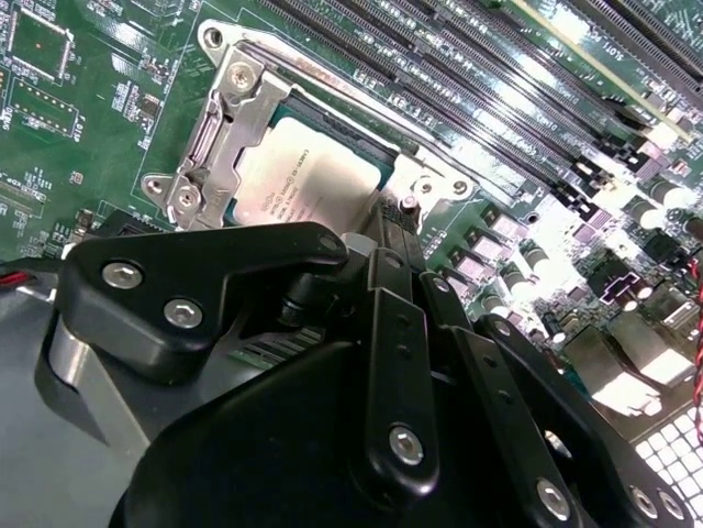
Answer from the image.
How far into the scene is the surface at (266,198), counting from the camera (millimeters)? 150
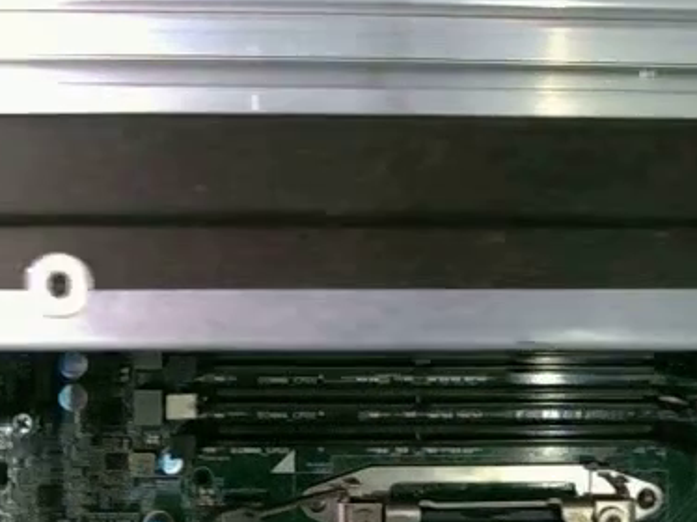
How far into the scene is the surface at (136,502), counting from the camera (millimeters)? 199
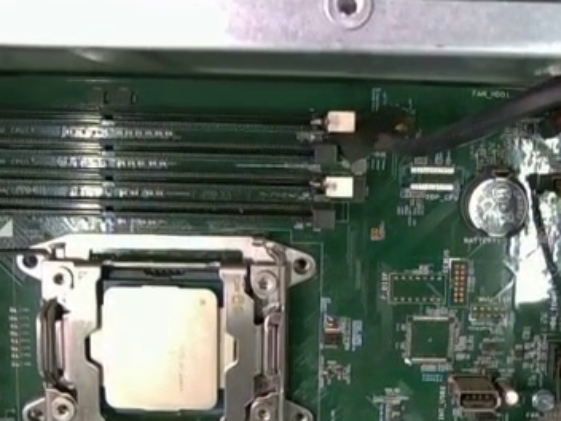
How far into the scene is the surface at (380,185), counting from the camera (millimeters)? 217
